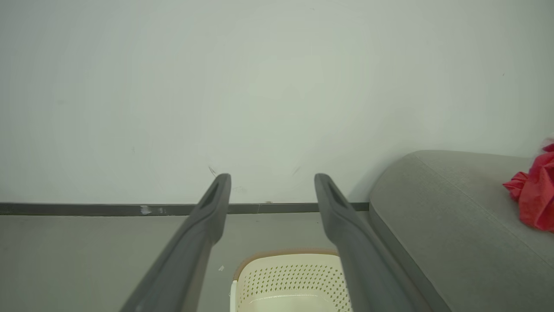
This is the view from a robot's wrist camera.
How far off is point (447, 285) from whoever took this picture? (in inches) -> ~18.1 inches
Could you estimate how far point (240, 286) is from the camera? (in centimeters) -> ~41.0 centimeters
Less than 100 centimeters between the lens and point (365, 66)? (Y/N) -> Y
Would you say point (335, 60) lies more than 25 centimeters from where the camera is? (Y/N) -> Y
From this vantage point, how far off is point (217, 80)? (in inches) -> ~18.2 inches
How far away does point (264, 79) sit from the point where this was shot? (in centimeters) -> ~47.9 centimeters
